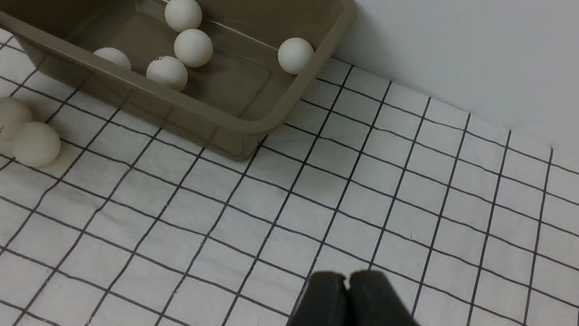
what depth is point (370, 247) at
(in m)
Answer:
0.588 metres.
nearer the camera? point (188, 315) or point (254, 35)
Answer:
Point (188, 315).
I'd like the distance from the camera to point (293, 116). (in m)
Answer:
0.674 metres.
